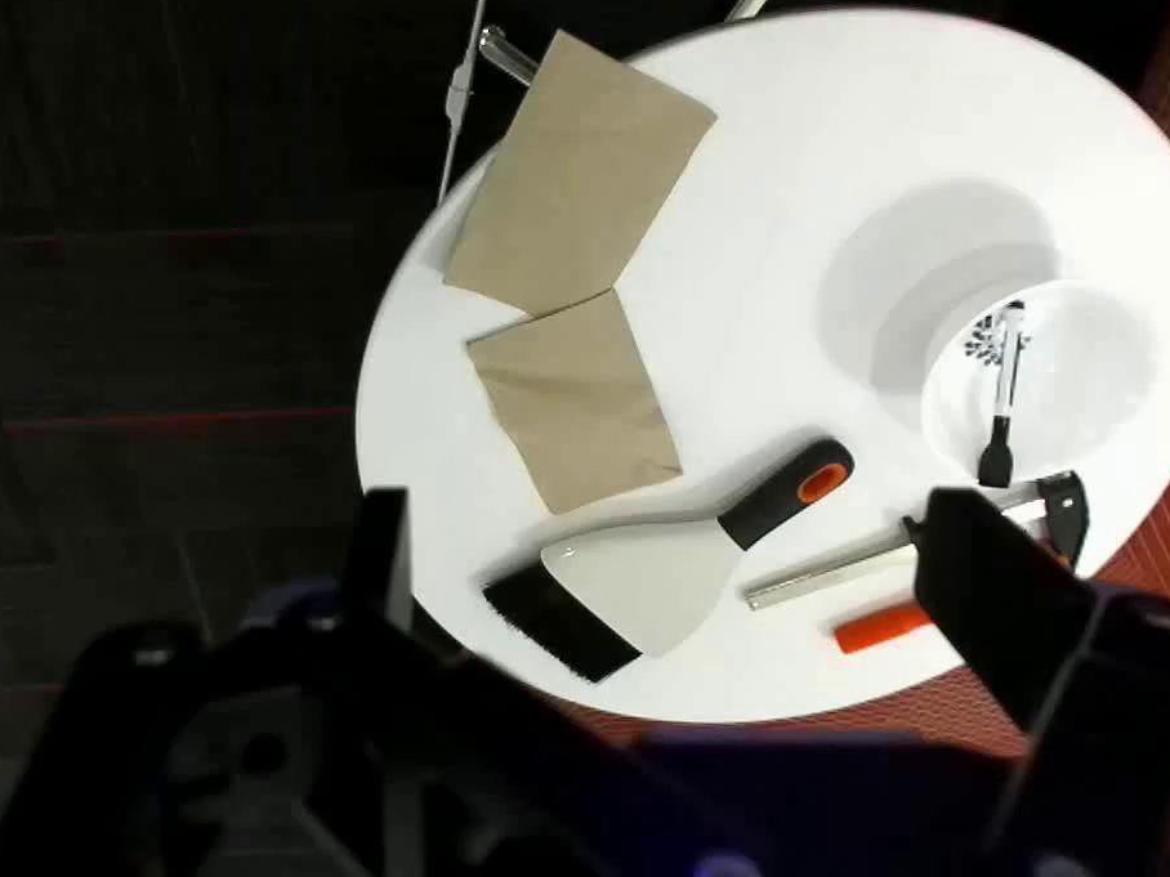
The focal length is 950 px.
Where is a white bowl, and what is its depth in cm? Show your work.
Location: (1099, 356)
Edges: (972, 317), (1101, 446)
Apparent size = √((1101 − 972)² + (446 − 317)²) = 182 px
Actual size ≈ 11.7 cm
Distance = focal length × actual size / apparent size = 950 × 11.7 / 182 = 61.1 cm
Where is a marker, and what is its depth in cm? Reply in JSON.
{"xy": [1005, 393], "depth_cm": 60.7}
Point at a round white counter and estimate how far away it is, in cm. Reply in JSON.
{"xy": [775, 235], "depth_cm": 59.3}
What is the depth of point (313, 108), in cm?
128.0
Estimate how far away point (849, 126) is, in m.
0.555
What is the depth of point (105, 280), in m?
1.429
